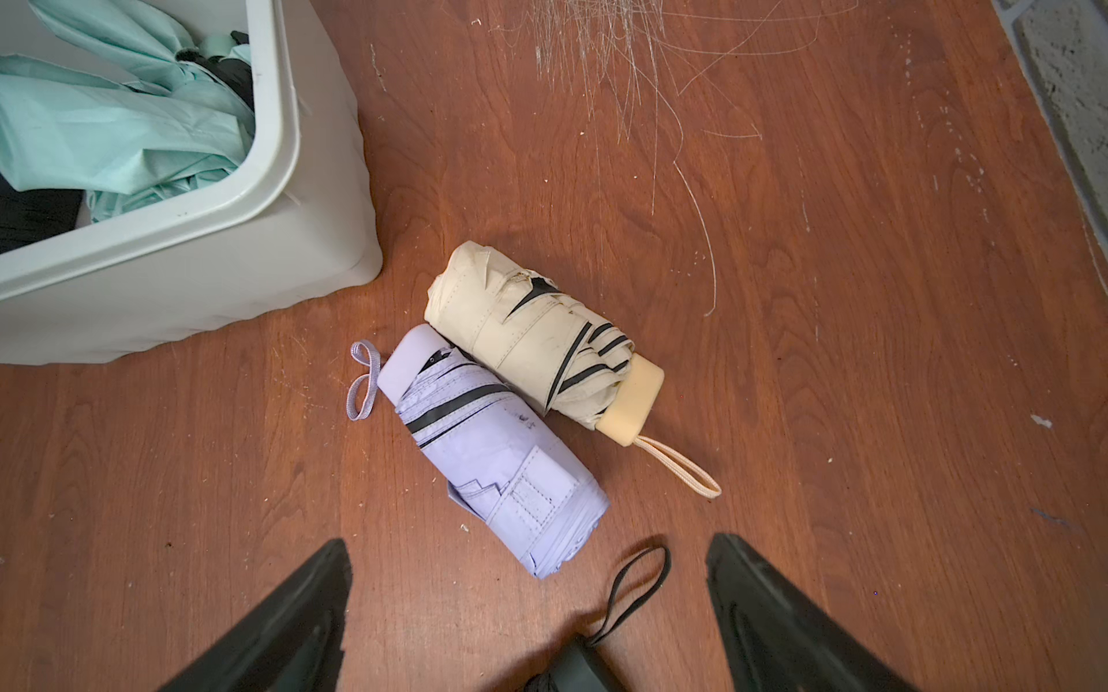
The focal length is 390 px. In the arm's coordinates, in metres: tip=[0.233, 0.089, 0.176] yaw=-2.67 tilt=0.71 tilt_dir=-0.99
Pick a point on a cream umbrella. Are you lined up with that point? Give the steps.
Cream umbrella: pixel (534, 335)
Going straight down, the gripper lands at: (559, 498)
Error right in the image ~ -0.015 m
Error up in the image ~ 0.086 m
Image right, in the arm's axes = (cos(yaw), sin(yaw)) = (cos(-2.67), sin(-2.67)) = (-0.891, -0.454)
Image up, in the arm's axes = (-sin(yaw), cos(yaw)) = (0.454, -0.891)
Move = error right * image right + error up * image up = -0.015 * (-0.891, -0.454) + 0.086 * (0.454, -0.891) = (0.052, -0.070) m
Goal = tip + move = (0.233, 0.089) + (0.052, -0.070) = (0.285, 0.019) m
Length of the move = sqrt(0.052**2 + (-0.070)**2) = 0.087 m
Lined up (within 0.02 m)? 0.087 >= 0.02, so no
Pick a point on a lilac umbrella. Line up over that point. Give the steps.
Lilac umbrella: pixel (497, 450)
Going straight down, the gripper lands at: (559, 498)
Error right in the image ~ -0.035 m
Error up in the image ~ 0.024 m
Image right, in the arm's axes = (cos(yaw), sin(yaw)) = (cos(-2.67), sin(-2.67)) = (-0.891, -0.454)
Image up, in the arm's axes = (-sin(yaw), cos(yaw)) = (0.454, -0.891)
Move = error right * image right + error up * image up = -0.035 * (-0.891, -0.454) + 0.024 * (0.454, -0.891) = (0.042, -0.005) m
Goal = tip + move = (0.233, 0.089) + (0.042, -0.005) = (0.275, 0.084) m
Length of the move = sqrt(0.042**2 + (-0.005)**2) = 0.042 m
Already lined up (within 0.02 m)? 0.042 >= 0.02, so no
